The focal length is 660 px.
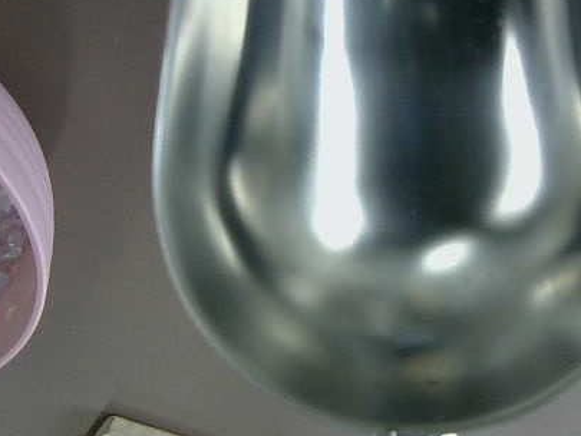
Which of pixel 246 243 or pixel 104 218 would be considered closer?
pixel 246 243

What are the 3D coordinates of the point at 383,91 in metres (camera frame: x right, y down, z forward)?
(0.020, -0.028, 0.142)

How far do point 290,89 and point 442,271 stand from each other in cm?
5.2

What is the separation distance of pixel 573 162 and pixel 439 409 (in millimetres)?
61

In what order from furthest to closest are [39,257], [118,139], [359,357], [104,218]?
[104,218]
[118,139]
[39,257]
[359,357]

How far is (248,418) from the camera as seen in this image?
498mm

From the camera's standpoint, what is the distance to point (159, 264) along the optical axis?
1.344 ft

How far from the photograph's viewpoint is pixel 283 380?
0.13 m

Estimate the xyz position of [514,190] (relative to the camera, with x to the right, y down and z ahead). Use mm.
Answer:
(48, -6, 138)

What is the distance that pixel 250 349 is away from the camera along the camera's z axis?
13.8 centimetres

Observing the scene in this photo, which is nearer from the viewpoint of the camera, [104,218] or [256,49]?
[256,49]

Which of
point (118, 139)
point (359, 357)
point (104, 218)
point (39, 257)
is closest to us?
point (359, 357)

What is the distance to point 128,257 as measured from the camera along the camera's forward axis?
40.7 centimetres

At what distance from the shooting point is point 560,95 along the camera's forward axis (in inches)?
5.55

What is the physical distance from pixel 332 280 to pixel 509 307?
37 millimetres

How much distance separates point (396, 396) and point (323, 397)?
0.01 meters

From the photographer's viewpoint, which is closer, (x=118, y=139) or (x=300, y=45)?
(x=300, y=45)

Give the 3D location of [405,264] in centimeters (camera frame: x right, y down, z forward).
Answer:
(2.4, 1.0, 13.8)

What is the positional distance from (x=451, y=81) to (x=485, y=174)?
2.2 cm

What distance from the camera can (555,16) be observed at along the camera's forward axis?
0.14 meters

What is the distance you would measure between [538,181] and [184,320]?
0.33 meters

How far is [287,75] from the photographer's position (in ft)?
0.48

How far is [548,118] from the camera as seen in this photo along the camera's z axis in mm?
140
